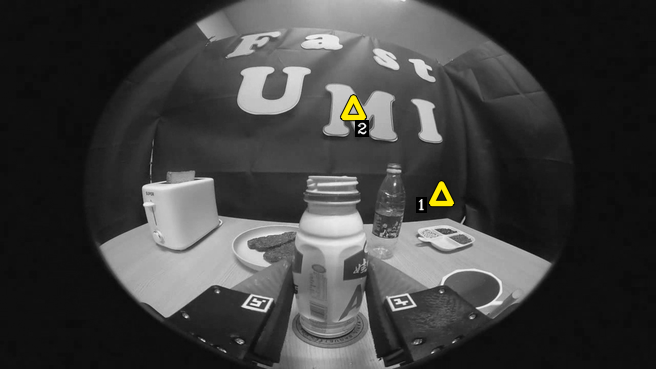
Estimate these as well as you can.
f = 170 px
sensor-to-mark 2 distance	64.3 centimeters
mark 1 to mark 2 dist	68.5 centimeters
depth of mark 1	79.4 centimeters
